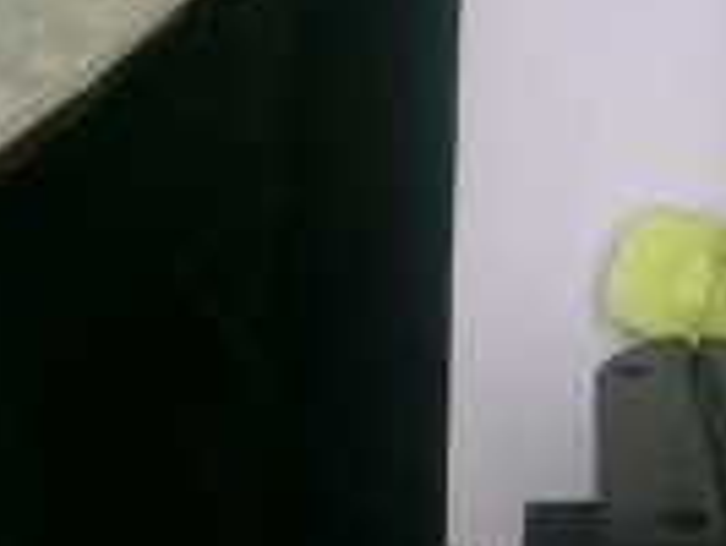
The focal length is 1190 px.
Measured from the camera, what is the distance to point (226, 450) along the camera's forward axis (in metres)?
0.220

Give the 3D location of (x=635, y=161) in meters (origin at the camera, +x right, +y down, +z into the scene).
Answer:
(0.029, -0.012, 0.122)

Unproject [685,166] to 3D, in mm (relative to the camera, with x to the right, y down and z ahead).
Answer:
(34, -11, 121)

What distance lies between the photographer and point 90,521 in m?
0.201

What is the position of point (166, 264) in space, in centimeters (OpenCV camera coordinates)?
(-3.5, -0.1, 23.3)

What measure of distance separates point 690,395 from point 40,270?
0.149 meters

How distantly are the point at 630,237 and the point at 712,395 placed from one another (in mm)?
29

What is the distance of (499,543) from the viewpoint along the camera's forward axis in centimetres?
11.6

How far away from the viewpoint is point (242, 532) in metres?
0.213

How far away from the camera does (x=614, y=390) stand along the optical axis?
90 mm

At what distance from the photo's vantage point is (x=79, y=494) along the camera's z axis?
0.664 feet

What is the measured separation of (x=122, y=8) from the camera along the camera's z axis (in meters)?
0.216

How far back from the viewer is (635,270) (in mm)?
116

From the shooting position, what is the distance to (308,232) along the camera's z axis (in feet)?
0.796

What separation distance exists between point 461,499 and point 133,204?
0.132 metres

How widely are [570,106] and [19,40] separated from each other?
0.127 metres
